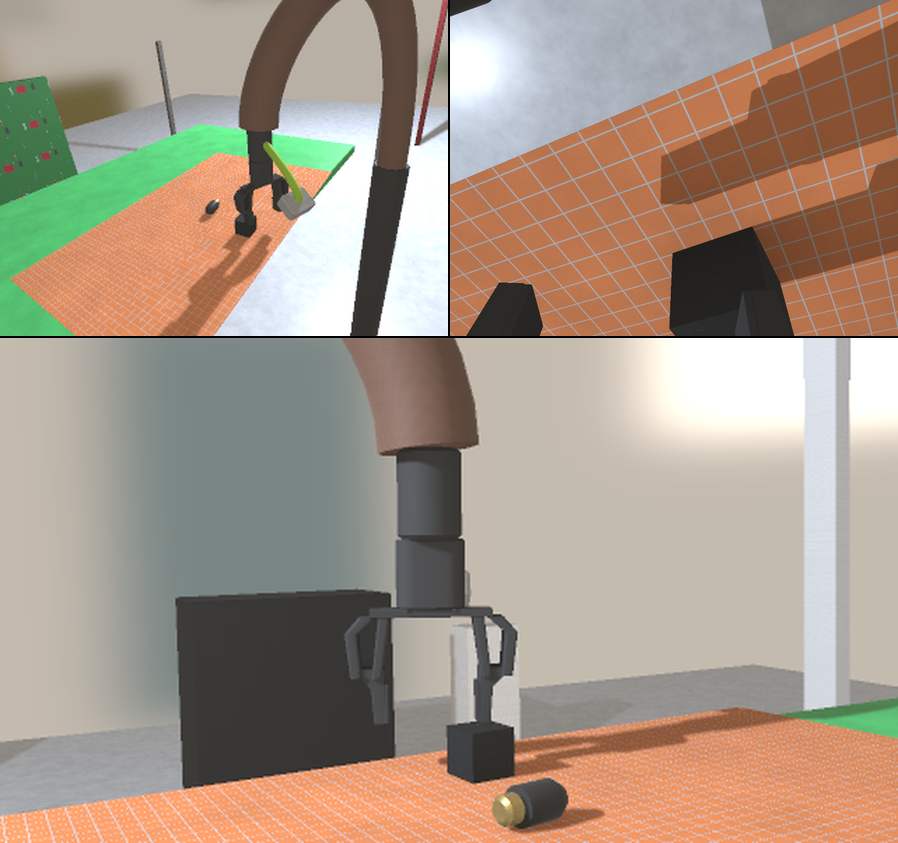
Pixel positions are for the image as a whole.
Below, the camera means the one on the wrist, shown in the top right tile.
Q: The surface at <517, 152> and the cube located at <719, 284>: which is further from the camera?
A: The surface at <517, 152>
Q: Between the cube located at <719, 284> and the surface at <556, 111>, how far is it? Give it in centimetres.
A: 91.4 centimetres
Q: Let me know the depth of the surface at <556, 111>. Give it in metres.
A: 0.965 metres
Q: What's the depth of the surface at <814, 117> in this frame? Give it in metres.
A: 0.119 metres
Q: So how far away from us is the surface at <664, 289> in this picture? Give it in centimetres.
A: 16.5 centimetres
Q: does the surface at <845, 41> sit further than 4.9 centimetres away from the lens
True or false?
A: True
